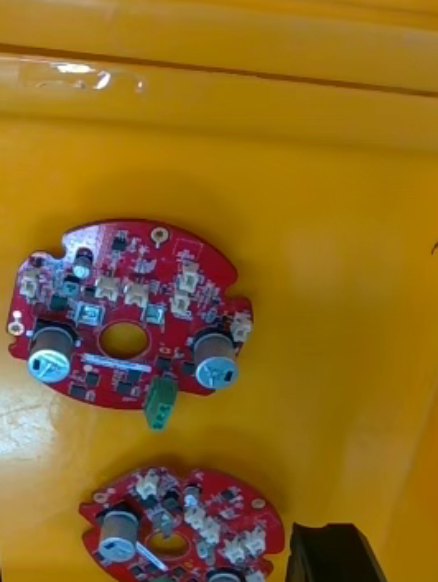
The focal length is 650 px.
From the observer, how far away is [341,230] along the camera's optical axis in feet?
0.841

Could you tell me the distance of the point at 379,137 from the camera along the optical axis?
0.175 metres

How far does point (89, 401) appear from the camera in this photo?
0.271 m

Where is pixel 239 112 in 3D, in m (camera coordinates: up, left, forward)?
(0.046, -0.005, 0.166)

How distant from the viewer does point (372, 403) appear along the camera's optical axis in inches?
11.67

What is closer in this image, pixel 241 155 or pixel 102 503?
pixel 241 155

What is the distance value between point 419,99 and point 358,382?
0.149m

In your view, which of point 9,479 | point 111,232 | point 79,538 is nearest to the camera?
point 111,232

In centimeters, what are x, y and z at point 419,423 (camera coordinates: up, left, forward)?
(-5.9, -8.9, 30.5)

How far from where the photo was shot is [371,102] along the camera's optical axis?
17.0 cm

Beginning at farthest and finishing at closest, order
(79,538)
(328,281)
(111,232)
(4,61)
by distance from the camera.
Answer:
1. (79,538)
2. (328,281)
3. (111,232)
4. (4,61)

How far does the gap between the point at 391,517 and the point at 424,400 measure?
0.219 feet

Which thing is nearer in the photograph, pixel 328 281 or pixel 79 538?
pixel 328 281

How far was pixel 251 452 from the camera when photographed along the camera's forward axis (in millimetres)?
299

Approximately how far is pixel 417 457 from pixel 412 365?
1.92 inches

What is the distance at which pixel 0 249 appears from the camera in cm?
23.7

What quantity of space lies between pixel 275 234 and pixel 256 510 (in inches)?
4.96

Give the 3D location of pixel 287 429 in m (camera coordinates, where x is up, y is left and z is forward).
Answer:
(-0.061, -0.029, 0.296)

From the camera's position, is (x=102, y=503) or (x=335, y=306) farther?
(x=102, y=503)

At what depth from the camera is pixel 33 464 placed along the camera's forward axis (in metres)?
0.285

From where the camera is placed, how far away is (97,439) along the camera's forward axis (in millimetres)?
284

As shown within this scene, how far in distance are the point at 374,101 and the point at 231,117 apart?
0.038m

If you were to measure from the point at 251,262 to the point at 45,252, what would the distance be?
0.262ft
